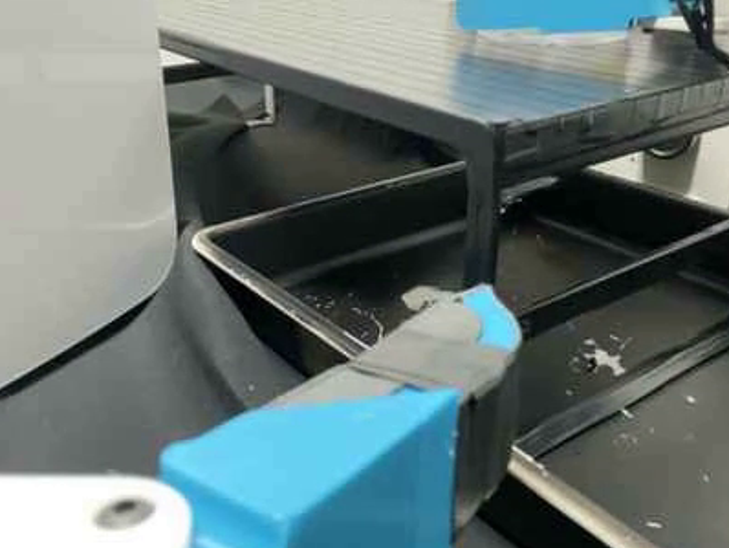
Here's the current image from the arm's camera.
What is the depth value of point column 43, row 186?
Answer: Depth: 38.6 cm.
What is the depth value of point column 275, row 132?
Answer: Depth: 81.8 cm.
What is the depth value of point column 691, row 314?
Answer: Depth: 47.5 cm.
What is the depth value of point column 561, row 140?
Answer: Depth: 29.2 cm.
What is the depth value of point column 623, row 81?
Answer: Depth: 33.9 cm.
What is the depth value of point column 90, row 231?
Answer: Depth: 41.6 cm.
